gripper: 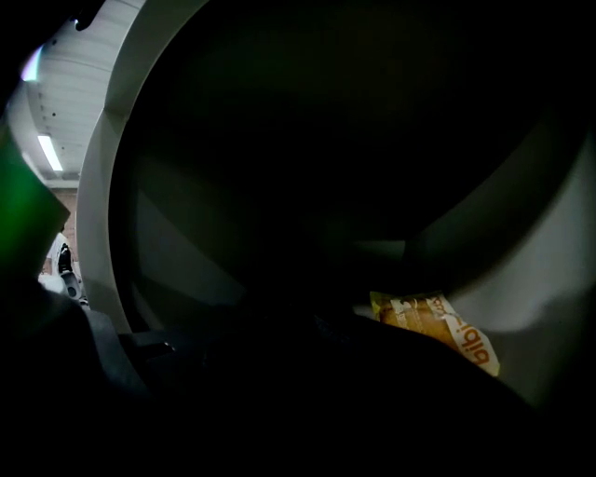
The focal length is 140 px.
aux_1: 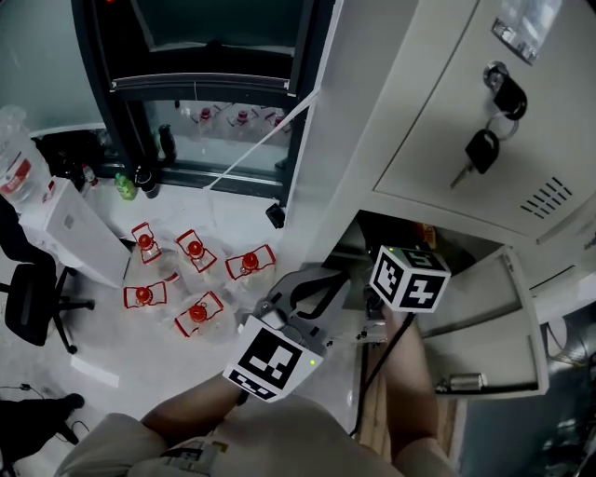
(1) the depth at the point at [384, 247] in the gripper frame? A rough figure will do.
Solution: 331mm
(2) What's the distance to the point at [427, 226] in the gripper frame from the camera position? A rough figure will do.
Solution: 201mm
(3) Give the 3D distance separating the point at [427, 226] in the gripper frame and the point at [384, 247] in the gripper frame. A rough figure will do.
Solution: 138mm
